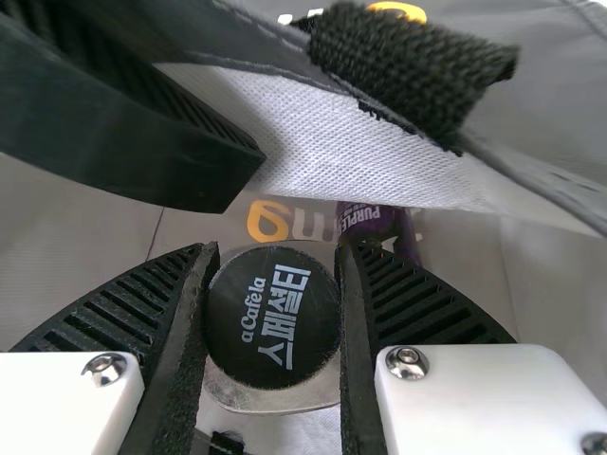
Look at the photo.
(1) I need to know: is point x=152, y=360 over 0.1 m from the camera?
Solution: nope
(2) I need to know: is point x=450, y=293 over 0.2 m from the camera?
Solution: nope
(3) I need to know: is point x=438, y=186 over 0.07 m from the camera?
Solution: yep
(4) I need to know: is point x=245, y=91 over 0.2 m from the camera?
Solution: nope
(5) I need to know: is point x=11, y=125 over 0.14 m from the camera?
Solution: nope
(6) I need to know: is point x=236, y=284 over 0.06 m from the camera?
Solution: yep
